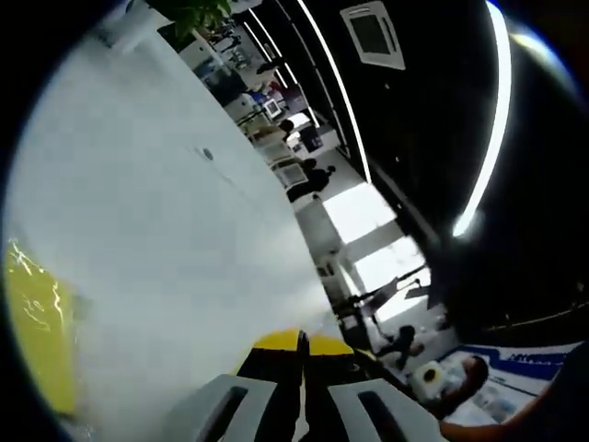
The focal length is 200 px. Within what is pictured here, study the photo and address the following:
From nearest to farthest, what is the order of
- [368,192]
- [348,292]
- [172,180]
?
[172,180], [348,292], [368,192]

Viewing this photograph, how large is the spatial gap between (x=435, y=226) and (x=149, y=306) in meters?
4.559

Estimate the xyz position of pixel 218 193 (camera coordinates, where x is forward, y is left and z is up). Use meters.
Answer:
(0.380, 0.183, 0.098)

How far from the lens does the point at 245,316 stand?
0.275 m

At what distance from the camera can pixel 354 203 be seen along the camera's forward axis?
5.468 m

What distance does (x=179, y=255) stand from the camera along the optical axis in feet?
0.684

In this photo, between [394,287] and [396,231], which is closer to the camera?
[394,287]

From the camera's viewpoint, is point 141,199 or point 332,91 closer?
point 141,199

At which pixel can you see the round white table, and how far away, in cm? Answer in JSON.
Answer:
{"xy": [166, 230], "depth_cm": 20.1}

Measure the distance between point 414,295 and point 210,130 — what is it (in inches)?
73.94

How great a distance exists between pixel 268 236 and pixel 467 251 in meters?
1.011

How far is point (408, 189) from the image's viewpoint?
4031 millimetres

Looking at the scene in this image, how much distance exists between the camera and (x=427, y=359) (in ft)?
9.802

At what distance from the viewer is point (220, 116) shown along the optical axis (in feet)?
2.081

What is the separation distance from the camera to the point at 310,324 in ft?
1.646

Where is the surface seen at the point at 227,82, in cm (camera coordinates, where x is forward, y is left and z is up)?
(171.0, 96.7, 198.4)

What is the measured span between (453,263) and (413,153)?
3.018m

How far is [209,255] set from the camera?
0.267 meters
